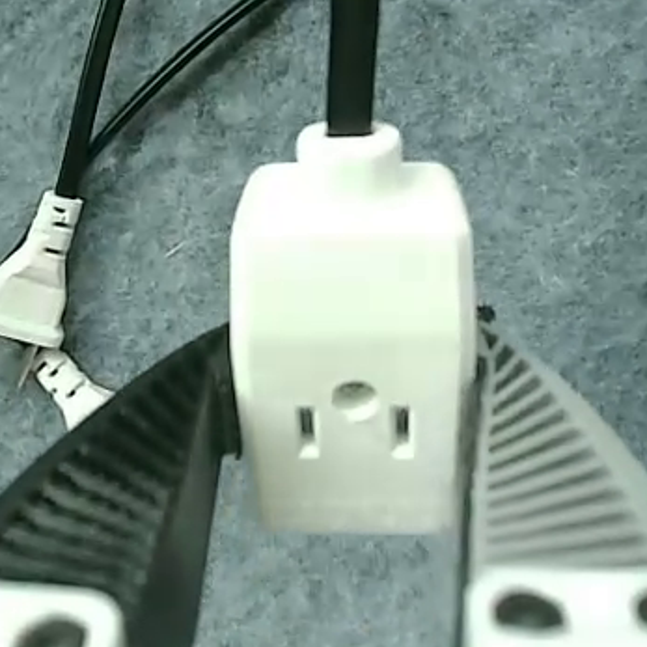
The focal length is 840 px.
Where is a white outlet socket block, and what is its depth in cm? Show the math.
Position in the image: (351, 316)
Edges: (353, 137), (353, 532)
Apparent size = 532 − 137 = 395 px
Physical size ≈ 5.5 cm
Depth = focal length × physical size / apparent size = 840 × 5.5 / 395 = 11.7 cm
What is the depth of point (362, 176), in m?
0.110
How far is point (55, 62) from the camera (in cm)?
21.9
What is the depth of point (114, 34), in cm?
21.7
